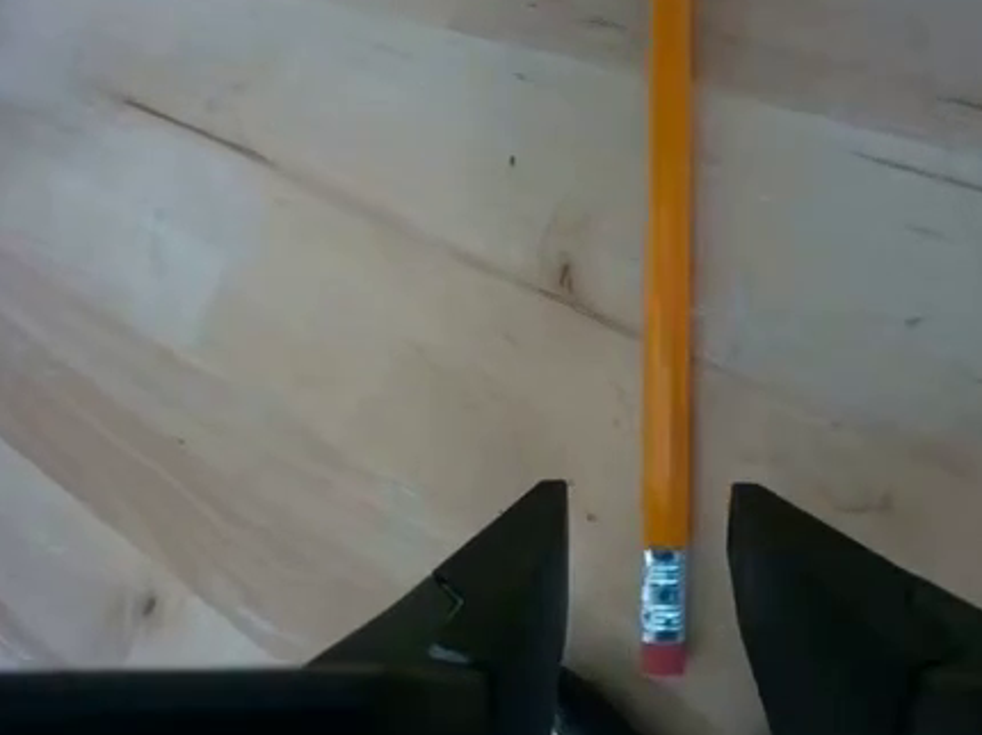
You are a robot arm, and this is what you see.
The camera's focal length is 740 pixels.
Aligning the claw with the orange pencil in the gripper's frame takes six millimetres right and fifty-nine millimetres up.
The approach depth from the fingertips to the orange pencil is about forty-five millimetres.
